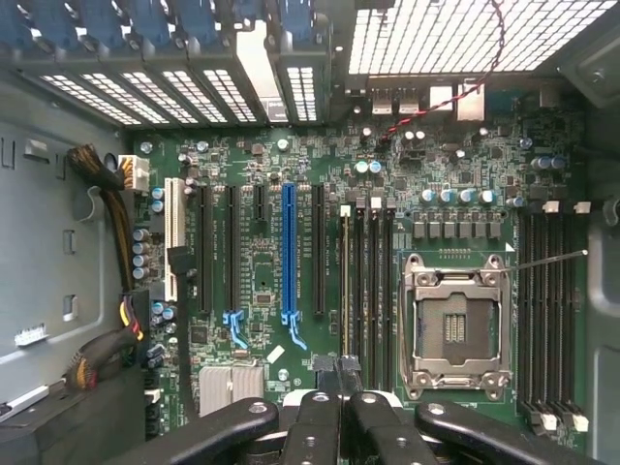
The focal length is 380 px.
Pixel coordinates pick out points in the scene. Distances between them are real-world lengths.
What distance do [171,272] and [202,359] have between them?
7.0 cm

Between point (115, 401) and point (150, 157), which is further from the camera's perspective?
point (150, 157)

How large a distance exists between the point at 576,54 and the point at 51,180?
296 mm

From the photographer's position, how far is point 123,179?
238 millimetres

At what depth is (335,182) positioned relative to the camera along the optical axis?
0.274 m

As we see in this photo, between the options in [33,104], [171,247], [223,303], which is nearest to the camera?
[33,104]

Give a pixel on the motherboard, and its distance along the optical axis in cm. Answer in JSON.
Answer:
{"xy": [263, 173], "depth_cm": 27.7}

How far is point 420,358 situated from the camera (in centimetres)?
26.7

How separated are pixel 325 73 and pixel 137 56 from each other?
0.086 m

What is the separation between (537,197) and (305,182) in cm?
16.1

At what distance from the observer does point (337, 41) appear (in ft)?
0.639

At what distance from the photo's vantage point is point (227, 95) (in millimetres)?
215

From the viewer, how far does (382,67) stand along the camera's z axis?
226 millimetres

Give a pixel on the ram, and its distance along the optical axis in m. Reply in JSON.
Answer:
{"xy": [345, 280], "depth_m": 0.271}

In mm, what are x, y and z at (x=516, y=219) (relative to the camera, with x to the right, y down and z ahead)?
(147, -13, 267)

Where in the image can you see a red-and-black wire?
(435, 108)

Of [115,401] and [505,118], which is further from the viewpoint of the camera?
[505,118]

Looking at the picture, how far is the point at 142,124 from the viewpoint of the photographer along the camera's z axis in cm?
26.7

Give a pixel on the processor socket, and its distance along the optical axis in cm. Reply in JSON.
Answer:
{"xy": [457, 325], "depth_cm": 26.8}

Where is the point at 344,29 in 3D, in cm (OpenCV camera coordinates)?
(1.7, -10.0, 18.3)

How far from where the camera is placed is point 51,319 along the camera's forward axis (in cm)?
20.9
